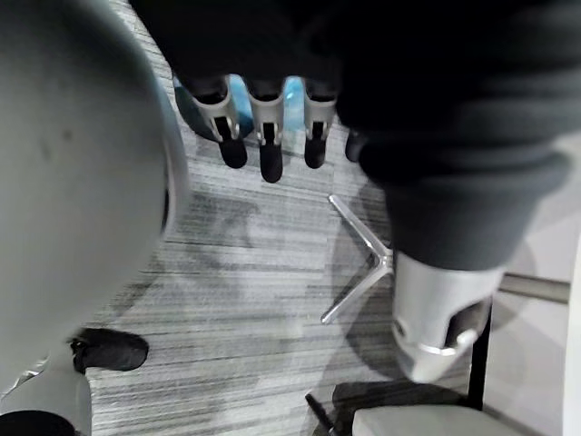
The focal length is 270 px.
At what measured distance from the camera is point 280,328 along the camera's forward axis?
0.66m

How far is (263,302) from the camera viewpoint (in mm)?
643

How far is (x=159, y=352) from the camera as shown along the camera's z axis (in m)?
0.55

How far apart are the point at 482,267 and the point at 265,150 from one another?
0.13 meters

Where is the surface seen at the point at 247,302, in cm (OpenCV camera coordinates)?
(-12.0, 17.7, 62.5)

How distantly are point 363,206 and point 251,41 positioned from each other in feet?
2.35

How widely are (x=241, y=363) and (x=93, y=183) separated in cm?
60.7

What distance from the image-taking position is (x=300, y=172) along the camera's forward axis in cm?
67.4

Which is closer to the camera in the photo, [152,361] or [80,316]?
[80,316]

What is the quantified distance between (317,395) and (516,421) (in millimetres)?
569

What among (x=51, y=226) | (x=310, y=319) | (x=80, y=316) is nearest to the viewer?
(x=51, y=226)

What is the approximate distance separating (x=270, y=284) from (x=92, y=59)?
0.57 metres

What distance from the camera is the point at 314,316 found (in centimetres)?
70.0

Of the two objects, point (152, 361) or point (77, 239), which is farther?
point (152, 361)

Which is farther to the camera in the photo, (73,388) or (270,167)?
(73,388)

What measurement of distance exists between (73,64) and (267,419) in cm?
76.1

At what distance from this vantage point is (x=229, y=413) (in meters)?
0.61

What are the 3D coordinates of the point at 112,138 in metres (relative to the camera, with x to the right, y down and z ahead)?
(-0.084, -0.039, 0.123)

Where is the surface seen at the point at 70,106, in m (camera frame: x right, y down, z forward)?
(-0.089, -0.046, 0.106)

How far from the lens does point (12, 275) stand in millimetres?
103

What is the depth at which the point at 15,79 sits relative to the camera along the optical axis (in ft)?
0.29

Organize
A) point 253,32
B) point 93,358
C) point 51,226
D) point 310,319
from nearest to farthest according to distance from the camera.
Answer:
point 253,32
point 51,226
point 93,358
point 310,319

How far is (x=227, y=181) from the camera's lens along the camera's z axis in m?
0.60
